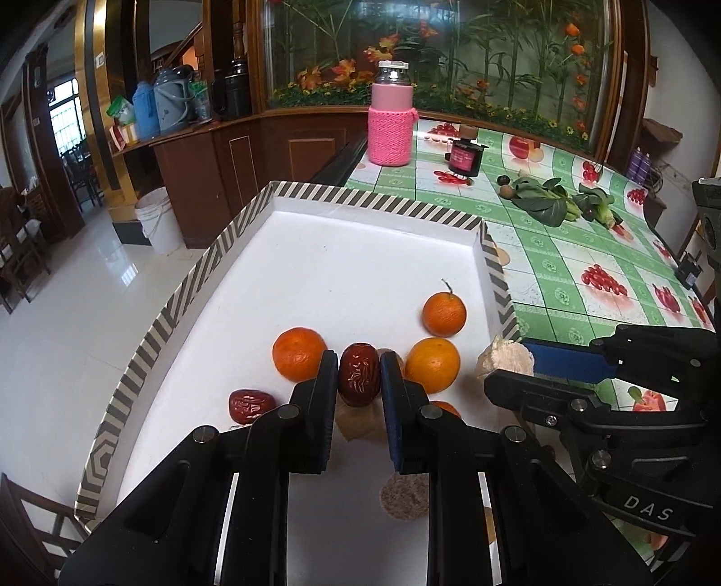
Find the distance between the spot at (520,105) and the camera.
=> Approx. 963 millimeters.
So which is further, the spot at (596,296) or the spot at (483,114)?
=> The spot at (483,114).
Judge whether the spot at (333,115) lies more than 800 millimeters away from the camera.
=> Yep.
Along the camera's depth axis, how much farther is the spot at (476,111) than the spot at (458,396)?
=> Approx. 850 millimeters.
does the spot at (374,135) exceed 190 millimeters in distance from the camera
=> Yep.
